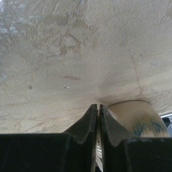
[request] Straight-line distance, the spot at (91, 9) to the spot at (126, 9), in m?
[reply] Around 0.02 m
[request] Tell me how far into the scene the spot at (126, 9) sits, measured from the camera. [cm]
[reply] Around 8 cm
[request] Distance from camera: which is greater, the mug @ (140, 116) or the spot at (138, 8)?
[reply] The mug @ (140, 116)
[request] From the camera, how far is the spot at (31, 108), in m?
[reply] Around 0.17 m
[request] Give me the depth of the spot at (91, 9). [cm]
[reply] Around 8 cm
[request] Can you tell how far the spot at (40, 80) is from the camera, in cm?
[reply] Around 13 cm
